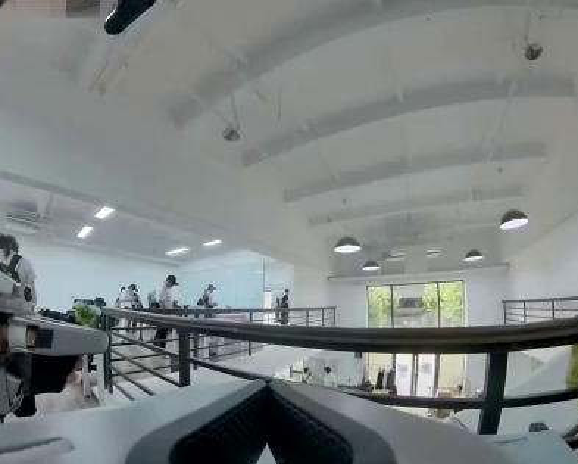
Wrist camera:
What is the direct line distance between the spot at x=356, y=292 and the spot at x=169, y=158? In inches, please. 220 inches
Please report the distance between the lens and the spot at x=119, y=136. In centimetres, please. 226 centimetres
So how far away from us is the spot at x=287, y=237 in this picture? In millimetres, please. 5265 millimetres
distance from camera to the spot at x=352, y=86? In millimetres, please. 2758 millimetres
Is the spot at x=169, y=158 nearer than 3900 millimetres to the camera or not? Yes
